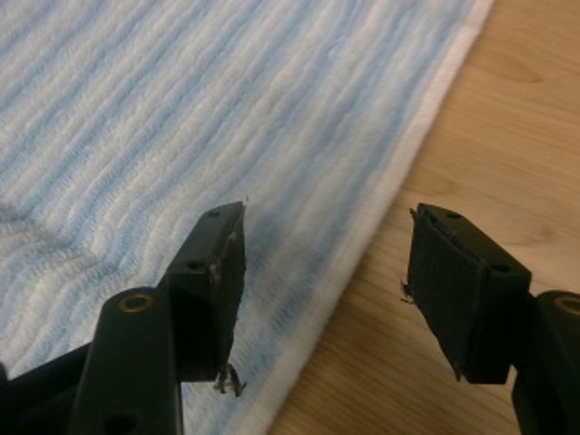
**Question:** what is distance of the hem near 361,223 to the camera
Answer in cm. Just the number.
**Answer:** 12.9

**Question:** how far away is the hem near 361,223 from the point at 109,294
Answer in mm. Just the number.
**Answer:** 83

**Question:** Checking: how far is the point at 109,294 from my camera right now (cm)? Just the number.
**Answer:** 12.2

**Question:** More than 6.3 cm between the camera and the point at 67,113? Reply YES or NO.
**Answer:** YES

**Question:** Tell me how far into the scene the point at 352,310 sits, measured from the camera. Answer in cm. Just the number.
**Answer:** 12.0

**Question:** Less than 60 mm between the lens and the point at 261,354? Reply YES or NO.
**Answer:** NO

